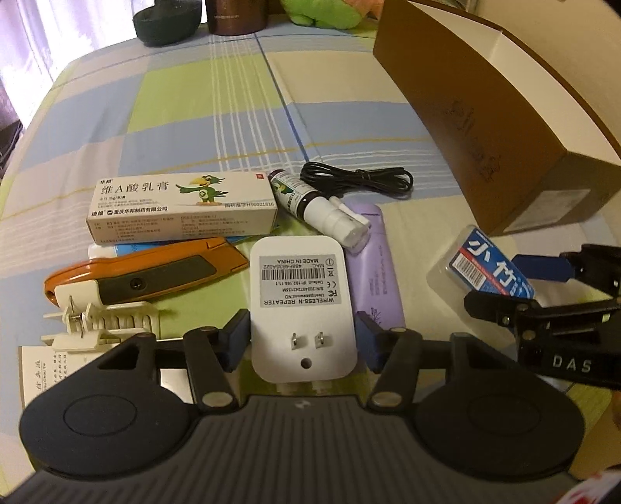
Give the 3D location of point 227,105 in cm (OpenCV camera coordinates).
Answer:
(-8.2, -15.5, 28.2)

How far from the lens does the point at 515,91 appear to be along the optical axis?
0.492 ft

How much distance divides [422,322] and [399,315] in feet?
0.085

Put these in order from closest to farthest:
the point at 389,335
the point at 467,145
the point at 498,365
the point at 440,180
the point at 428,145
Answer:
1. the point at 498,365
2. the point at 389,335
3. the point at 467,145
4. the point at 440,180
5. the point at 428,145

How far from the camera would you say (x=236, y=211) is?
0.178 meters

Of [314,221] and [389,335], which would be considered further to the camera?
[314,221]

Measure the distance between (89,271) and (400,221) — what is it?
23.0 cm

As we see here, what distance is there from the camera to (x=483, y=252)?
0.183 meters

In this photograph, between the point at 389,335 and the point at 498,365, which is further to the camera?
the point at 389,335

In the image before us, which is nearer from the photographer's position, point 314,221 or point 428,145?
point 314,221

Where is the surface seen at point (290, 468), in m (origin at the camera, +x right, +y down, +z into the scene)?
(-0.002, 0.040, 0.041)

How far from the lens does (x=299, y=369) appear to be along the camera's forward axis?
132 millimetres

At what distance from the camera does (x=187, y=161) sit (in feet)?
0.789

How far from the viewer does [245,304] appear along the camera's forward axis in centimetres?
18.6

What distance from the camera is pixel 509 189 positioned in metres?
0.185

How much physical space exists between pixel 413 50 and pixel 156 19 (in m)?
0.385

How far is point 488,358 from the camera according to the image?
72mm

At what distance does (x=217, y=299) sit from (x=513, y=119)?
257mm

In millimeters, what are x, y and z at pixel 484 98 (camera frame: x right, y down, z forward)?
(155, -127, 187)

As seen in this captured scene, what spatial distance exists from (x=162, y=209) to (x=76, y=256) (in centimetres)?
10.8

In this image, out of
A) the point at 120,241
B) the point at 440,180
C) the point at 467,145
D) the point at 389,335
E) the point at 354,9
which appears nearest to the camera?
the point at 389,335

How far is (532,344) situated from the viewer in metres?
0.095

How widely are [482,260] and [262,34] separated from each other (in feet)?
1.512
